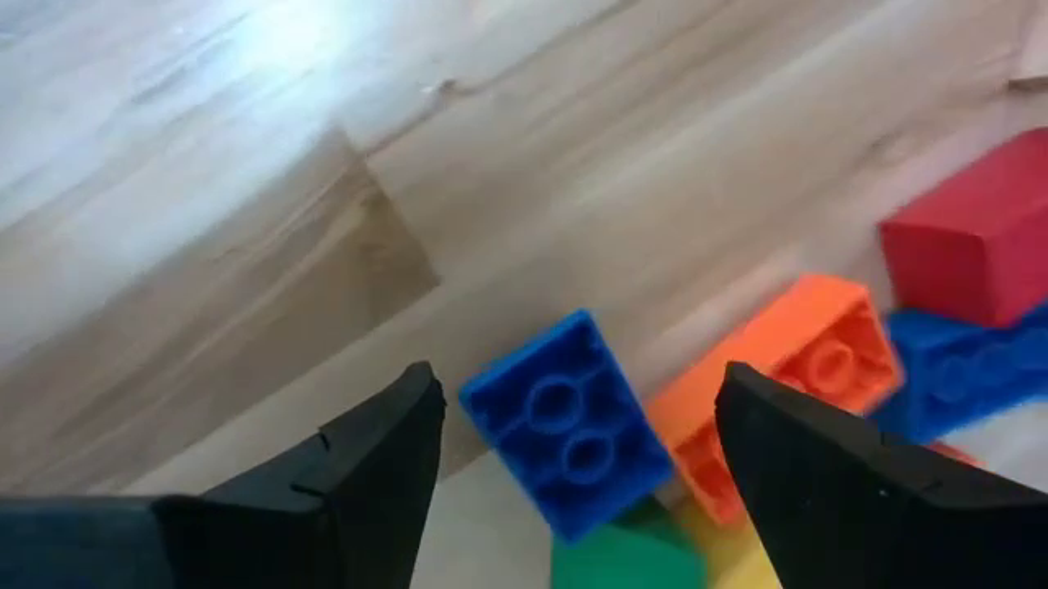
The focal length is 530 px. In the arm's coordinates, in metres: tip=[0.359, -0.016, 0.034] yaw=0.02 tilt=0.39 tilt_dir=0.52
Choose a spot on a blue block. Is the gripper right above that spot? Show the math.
Blue block: at (551, 406)
Spot straight below the gripper: (573, 387)
Gap right in the picture ≈ -0.004 m
Gap up in the picture ≈ -0.005 m
Picture right, in the arm's axes = (cos(yaw), sin(yaw)) = (cos(0.02), sin(0.02)) = (1.000, 0.020)
Picture up, in the arm's axes = (-sin(yaw), cos(yaw)) = (-0.020, 1.000)
Move = gap right × picture right + gap up × picture up = -0.004 × (1.000, 0.020) + (-0.005) × (-0.020, 1.000) = (-0.004, -0.005) m
Goal = tip + move = (0.359, -0.016) + (-0.004, -0.005) = (0.355, -0.021) m
Length of the move = √((-0.004)² + (-0.005)²) = 0.006 m
Lined up (within 0.02 m)? 0.006 < 0.02, so yes
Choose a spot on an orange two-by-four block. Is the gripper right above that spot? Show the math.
Orange two-by-four block: at (813, 342)
Spot straight below the gripper: (573, 387)
Gap right in the picture ≈ 0.065 m
Gap up in the picture ≈ 0.004 m
Picture right, in the arm's axes = (cos(yaw), sin(yaw)) = (cos(0.02), sin(0.02)) = (1.000, 0.020)
Picture up, in the arm's axes = (-sin(yaw), cos(yaw)) = (-0.020, 1.000)
Move = gap right × picture right + gap up × picture up = 0.065 × (1.000, 0.020) + 0.004 × (-0.020, 1.000) = (0.065, 0.005) m
Goal = tip + move = (0.359, -0.016) + (0.065, 0.005) = (0.424, -0.011) m
Length of the move = √(0.065² + 0.005²) = 0.065 m
Lined up (within 0.02 m)? 0.065 ≥ 0.02, so no
